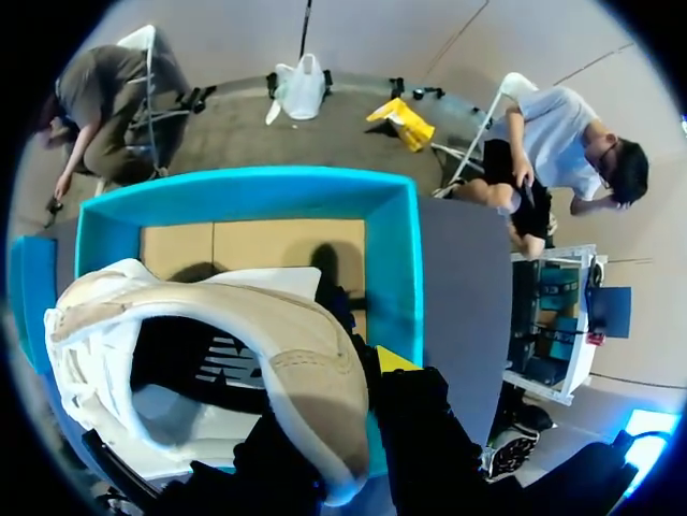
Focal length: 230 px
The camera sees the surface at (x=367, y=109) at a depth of 1.179 meters.
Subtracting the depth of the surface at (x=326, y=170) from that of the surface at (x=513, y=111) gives 0.418 meters.
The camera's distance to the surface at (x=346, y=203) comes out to 0.239 meters.
